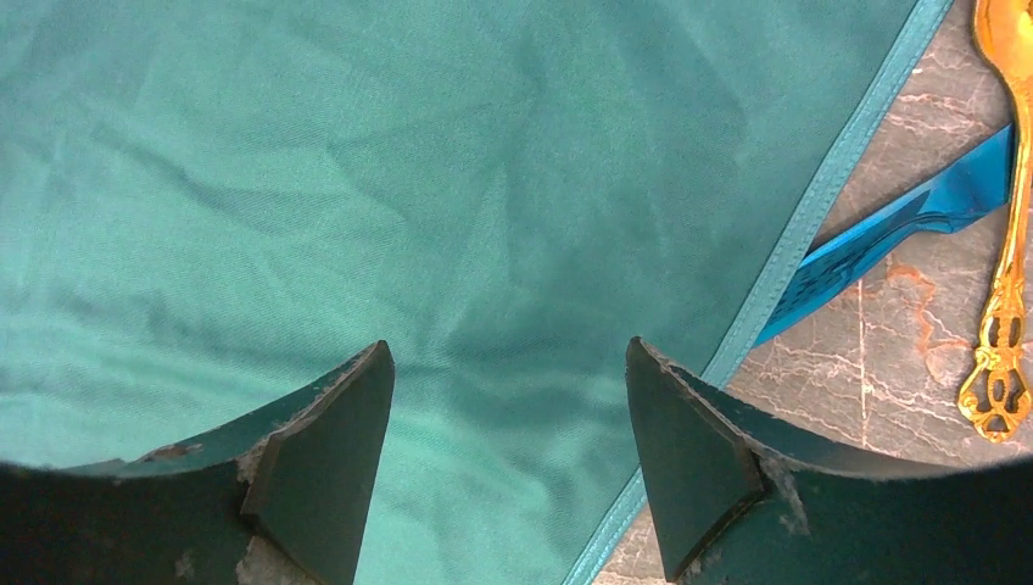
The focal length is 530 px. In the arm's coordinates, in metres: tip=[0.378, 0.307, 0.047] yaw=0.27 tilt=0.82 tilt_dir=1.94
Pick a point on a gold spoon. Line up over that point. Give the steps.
Gold spoon: pixel (995, 413)
Where the gripper would land: (519, 334)
Gap right in the picture ≈ 0.156 m
Gap up in the picture ≈ -0.022 m
Picture right, in the arm's axes = (cos(yaw), sin(yaw)) = (cos(0.27), sin(0.27)) = (0.964, 0.267)
Picture up, in the arm's axes = (-sin(yaw), cos(yaw)) = (-0.267, 0.964)
Move = gap right × picture right + gap up × picture up = 0.156 × (0.964, 0.267) + (-0.022) × (-0.267, 0.964) = (0.156, 0.020) m
Target = tip + move = (0.378, 0.307) + (0.156, 0.020) = (0.534, 0.327) m
Length of the move = √(0.156² + 0.020²) = 0.157 m
Lined up to begin with (within 0.02 m)? 0.157 ≥ 0.02, so no
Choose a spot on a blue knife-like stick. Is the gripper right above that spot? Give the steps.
Blue knife-like stick: pixel (962, 194)
Where the gripper would land: (519, 334)
Gap right in the picture ≈ 0.139 m
Gap up in the picture ≈ 0.048 m
Picture right, in the arm's axes = (cos(yaw), sin(yaw)) = (cos(0.27), sin(0.27)) = (0.964, 0.267)
Picture up, in the arm's axes = (-sin(yaw), cos(yaw)) = (-0.267, 0.964)
Move = gap right × picture right + gap up × picture up = 0.139 × (0.964, 0.267) + 0.048 × (-0.267, 0.964) = (0.121, 0.083) m
Target = tip + move = (0.378, 0.307) + (0.121, 0.083) = (0.499, 0.390) m
Length of the move = √(0.121² + 0.083²) = 0.147 m
Lined up (within 0.02 m)? 0.147 ≥ 0.02, so no
